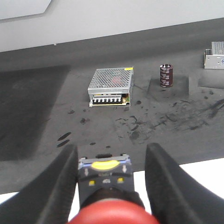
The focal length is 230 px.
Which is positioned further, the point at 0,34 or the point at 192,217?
the point at 0,34

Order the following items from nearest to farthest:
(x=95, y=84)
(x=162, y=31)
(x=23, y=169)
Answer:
(x=23, y=169) → (x=95, y=84) → (x=162, y=31)

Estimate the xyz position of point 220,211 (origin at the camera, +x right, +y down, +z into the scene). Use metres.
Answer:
(0.029, 0.027, 0.063)

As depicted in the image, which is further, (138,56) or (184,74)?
(138,56)

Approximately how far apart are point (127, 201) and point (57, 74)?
668mm

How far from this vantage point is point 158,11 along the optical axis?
92.8 cm

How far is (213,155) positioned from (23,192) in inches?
14.16

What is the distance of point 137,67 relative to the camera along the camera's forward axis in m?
0.685

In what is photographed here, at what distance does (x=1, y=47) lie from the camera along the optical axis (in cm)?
96.4

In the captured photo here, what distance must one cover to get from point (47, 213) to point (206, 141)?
384mm

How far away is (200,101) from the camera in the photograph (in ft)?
1.642

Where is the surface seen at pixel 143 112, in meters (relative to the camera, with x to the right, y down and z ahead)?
(0.069, 0.001, 0.495)

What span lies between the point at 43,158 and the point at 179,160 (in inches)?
9.34

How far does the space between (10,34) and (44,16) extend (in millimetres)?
163

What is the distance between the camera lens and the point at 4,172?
1.337 feet

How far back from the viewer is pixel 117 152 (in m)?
0.410

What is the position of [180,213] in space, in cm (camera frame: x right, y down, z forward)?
(2.0, 2.9, 6.7)

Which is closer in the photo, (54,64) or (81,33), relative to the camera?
(54,64)

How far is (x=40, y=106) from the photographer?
57.1cm

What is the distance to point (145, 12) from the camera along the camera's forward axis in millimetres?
926

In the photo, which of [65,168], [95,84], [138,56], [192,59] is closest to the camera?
[65,168]

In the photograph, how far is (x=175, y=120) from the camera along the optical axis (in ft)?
1.507
